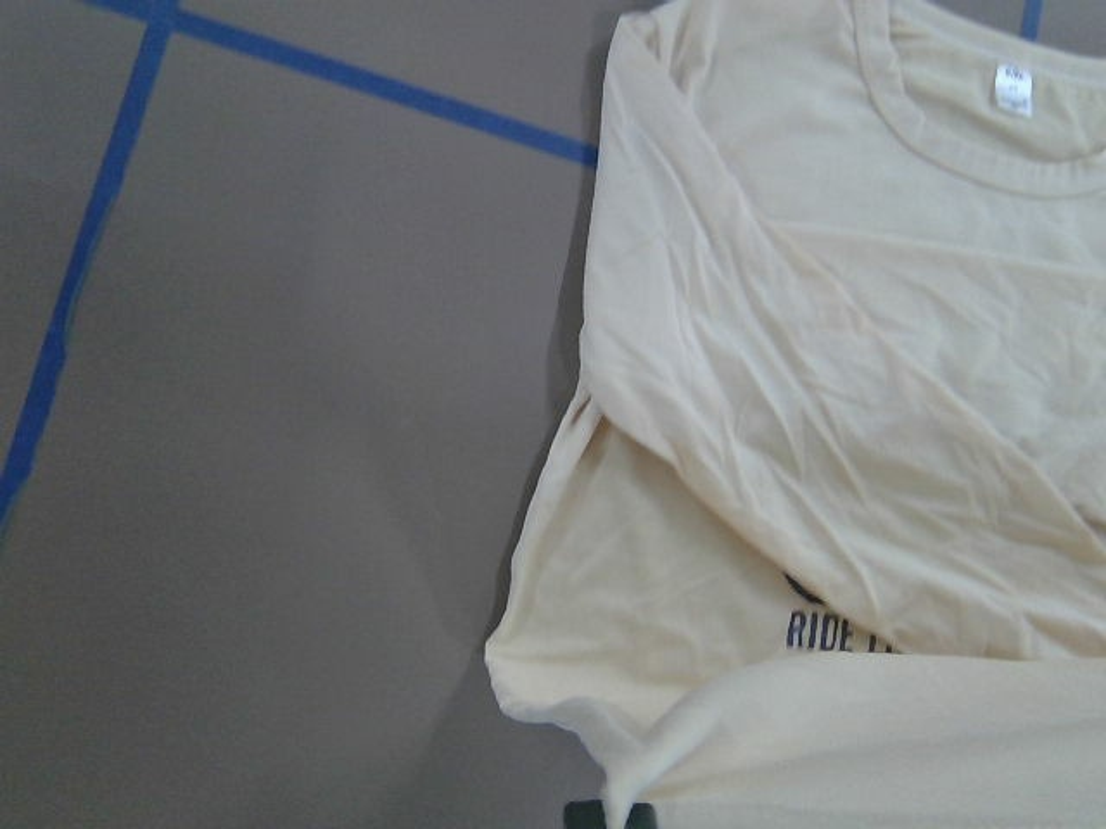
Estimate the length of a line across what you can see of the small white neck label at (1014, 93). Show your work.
Actual span ≈ 2.6 cm
Edge pixels: (1014, 64), (1014, 113)
Apparent span = 113 - 64 = 49 px
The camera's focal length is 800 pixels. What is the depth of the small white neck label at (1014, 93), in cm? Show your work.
Distance = focal length * actual span / apparent span = 800 * 2.6 / 49 = 42.4 cm
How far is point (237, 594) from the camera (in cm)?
32.4
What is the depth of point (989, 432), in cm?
37.8
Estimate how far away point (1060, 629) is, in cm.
39.2
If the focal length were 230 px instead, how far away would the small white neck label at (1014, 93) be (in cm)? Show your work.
Distance = focal length * actual span / apparent span = 230 * 2.6 / 49 = 12.2 cm
